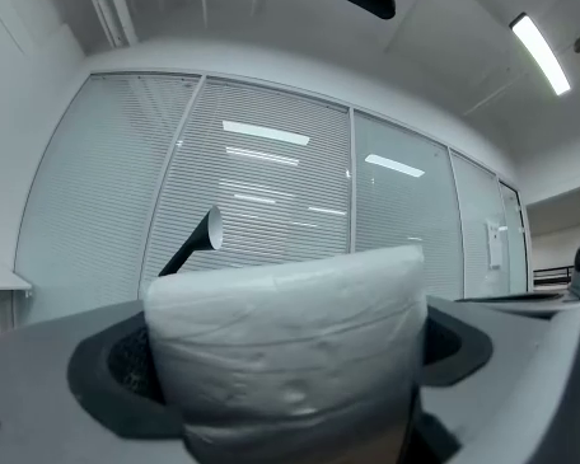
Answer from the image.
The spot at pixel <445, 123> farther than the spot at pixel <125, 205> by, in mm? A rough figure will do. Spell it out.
six hundred fifty-five millimetres
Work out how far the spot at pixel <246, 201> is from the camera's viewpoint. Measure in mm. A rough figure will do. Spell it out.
nine hundred fifty-two millimetres
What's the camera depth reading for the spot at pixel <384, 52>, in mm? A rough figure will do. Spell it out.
one thousand four hundred sixty-one millimetres
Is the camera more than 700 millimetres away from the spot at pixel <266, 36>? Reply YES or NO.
YES
